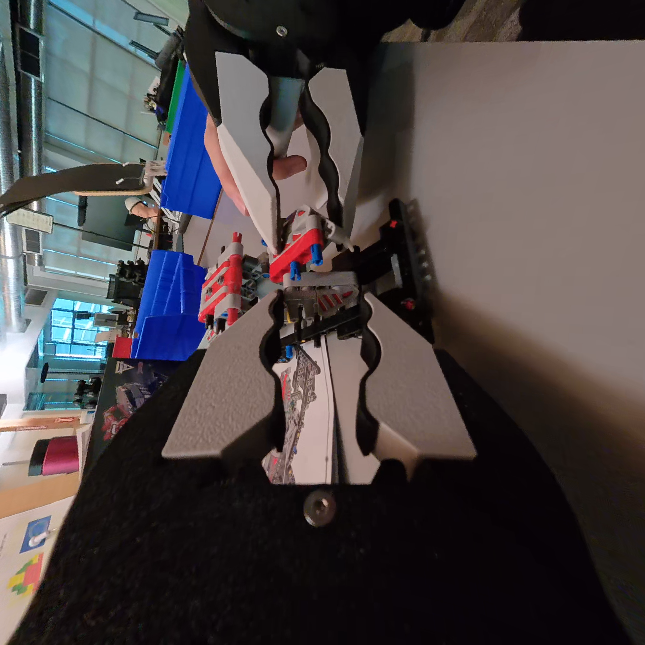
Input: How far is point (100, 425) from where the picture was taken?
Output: 31.2 cm
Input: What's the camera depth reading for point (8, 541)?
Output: 31.5 cm
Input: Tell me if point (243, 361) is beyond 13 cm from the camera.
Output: no
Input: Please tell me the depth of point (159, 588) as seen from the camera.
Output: 4.1 cm
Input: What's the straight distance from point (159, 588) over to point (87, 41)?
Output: 800.2 cm
